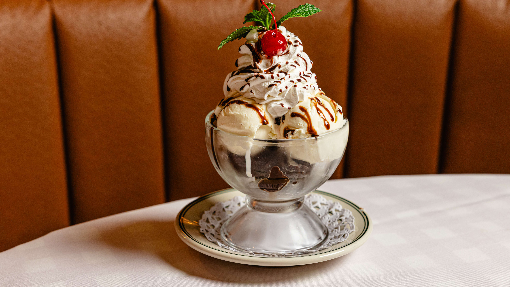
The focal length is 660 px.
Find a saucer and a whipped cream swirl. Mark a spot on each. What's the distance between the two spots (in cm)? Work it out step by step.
Saucer: pixel (220, 253), depth: about 49.7 cm
Whipped cream swirl: pixel (272, 74), depth: about 52.0 cm
Gap across the image: about 14.2 cm
Depth gap = 52.0 - 49.7 = 2.3 cm
Distance = sqrt(gap across the image^2 + depth gap^2) = sqrt(14.2^2 + 2.3^2) = 14.4 cm
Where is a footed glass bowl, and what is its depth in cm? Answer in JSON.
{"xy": [275, 187], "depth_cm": 50.5}
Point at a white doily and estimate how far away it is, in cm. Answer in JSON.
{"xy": [313, 201], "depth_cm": 60.2}
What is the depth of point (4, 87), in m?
0.672
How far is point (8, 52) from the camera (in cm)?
66.9
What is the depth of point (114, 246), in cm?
53.6
